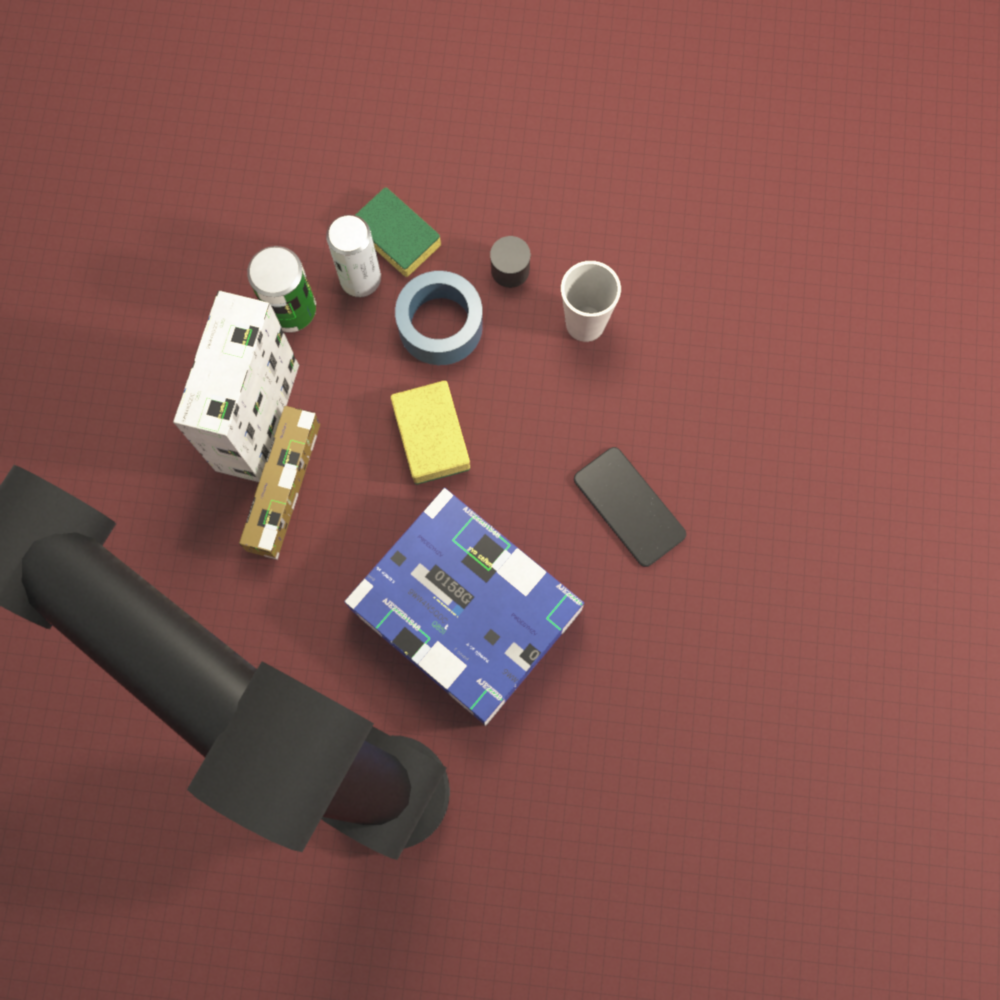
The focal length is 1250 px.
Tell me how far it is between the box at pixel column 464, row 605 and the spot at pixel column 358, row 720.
roughly 55 centimeters
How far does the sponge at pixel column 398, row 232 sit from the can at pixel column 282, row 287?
roughly 20 centimeters
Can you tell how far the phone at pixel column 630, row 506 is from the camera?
roughly 155 centimeters
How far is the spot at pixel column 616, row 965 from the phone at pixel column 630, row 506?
roughly 54 centimeters
